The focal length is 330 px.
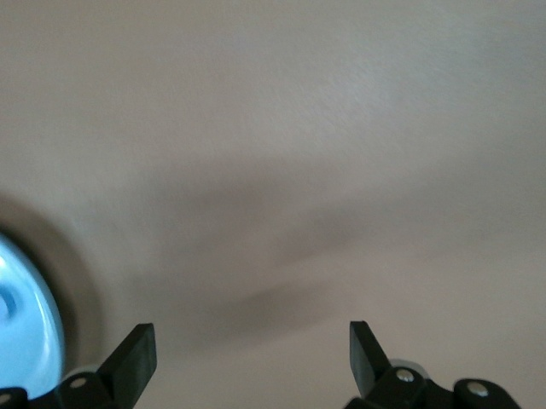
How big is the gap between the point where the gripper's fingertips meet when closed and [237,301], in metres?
0.075

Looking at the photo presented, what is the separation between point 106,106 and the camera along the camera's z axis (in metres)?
0.214

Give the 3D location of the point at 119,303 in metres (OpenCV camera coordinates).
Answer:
(-0.113, 0.071, 0.238)

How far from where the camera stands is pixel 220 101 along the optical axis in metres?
0.212

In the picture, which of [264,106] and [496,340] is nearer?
[264,106]

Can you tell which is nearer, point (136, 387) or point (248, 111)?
point (136, 387)

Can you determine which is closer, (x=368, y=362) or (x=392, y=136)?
(x=368, y=362)

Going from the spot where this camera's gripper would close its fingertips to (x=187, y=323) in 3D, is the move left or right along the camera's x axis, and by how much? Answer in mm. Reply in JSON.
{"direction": "left", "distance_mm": 53}

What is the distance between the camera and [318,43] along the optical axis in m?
0.205

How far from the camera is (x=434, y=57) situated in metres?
0.205

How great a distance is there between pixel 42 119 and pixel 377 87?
8.66 inches

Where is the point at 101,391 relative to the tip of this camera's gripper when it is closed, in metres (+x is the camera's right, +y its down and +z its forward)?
(-0.041, -0.004, -0.066)

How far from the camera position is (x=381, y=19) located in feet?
0.661

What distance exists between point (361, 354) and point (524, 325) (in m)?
0.185

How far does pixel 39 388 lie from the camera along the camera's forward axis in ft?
0.800

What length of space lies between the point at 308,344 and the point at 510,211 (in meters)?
0.168

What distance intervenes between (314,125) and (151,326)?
149mm

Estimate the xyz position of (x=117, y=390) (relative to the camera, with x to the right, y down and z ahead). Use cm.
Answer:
(-5.5, 6.4, 11.3)

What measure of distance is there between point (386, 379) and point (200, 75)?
0.633 ft

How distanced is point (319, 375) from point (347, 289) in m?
0.071

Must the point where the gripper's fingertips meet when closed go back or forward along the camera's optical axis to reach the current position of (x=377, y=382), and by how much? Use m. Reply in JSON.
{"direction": "back", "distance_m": 0.060}

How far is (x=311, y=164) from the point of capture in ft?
0.715

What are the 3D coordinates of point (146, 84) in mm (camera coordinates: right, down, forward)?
(-83, -78, 211)

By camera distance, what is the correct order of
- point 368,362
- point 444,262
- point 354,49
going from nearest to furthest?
1. point 368,362
2. point 354,49
3. point 444,262

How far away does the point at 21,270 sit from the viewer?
0.749 feet

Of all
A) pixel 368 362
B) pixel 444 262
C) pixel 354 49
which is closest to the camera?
pixel 368 362

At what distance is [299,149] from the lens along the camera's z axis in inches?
8.53
